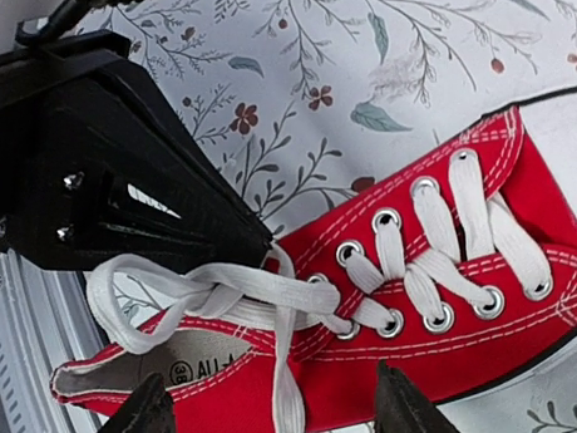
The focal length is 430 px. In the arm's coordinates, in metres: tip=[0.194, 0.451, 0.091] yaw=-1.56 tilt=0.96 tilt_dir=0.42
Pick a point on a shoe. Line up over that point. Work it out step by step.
Shoe: at (473, 267)
Spot straight below the gripper: (337, 377)
Offset right in the image: about 0.046 m
Offset up in the image: about 0.030 m
Image right, in the arm's axes = (cos(yaw), sin(yaw)) = (cos(-1.56), sin(-1.56)) = (0.011, -1.000)
Image up, in the arm's axes = (-sin(yaw), cos(yaw)) = (1.000, 0.011)
Move = offset right * image right + offset up * image up = 0.046 * (0.011, -1.000) + 0.030 * (1.000, 0.011) = (0.031, -0.046) m
New position = tip + move = (0.194, 0.451) + (0.031, -0.046) = (0.225, 0.405) m
Length of the move = sqrt(0.031^2 + (-0.046)^2) = 0.055 m
Lined up before the move (within 0.02 m)? 0.055 >= 0.02, so no
